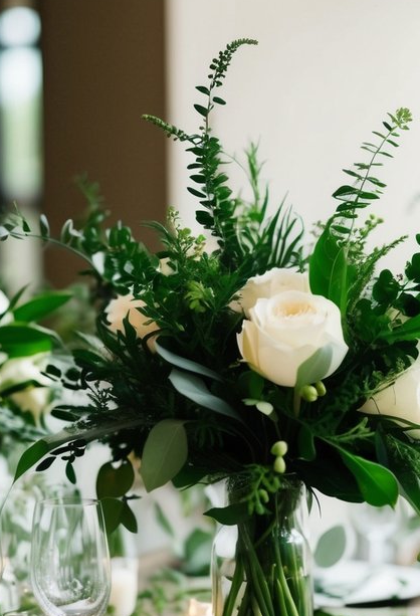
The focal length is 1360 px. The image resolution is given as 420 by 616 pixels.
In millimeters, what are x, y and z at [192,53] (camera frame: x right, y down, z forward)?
(-43, -634, 3468)

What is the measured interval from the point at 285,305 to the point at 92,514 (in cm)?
28

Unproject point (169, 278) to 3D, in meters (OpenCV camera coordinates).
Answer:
(-0.04, -0.03, 1.34)

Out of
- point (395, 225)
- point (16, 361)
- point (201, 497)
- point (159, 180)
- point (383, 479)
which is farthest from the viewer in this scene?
point (395, 225)

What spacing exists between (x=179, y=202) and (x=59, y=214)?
0.34m

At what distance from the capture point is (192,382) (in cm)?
129

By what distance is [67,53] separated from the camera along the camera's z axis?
358 centimetres

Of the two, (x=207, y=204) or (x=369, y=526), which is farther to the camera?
(x=369, y=526)

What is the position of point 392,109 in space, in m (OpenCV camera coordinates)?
(0.59, -0.64, 4.45)

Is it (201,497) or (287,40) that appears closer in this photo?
(201,497)

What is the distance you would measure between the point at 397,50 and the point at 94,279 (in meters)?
2.76

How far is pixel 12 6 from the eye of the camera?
461 cm

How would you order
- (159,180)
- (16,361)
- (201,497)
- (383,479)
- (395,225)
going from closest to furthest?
1. (383,479)
2. (16,361)
3. (201,497)
4. (159,180)
5. (395,225)

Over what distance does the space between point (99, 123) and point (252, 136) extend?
1.37ft

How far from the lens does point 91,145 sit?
352 centimetres

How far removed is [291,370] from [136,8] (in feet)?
7.70

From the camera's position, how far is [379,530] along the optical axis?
83.3 inches

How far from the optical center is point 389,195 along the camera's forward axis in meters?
4.27

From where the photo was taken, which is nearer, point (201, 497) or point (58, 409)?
point (58, 409)

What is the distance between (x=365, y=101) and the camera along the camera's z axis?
4209 millimetres

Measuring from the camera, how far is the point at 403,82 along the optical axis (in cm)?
442

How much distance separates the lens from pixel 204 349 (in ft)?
4.39

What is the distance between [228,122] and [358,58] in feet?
2.71
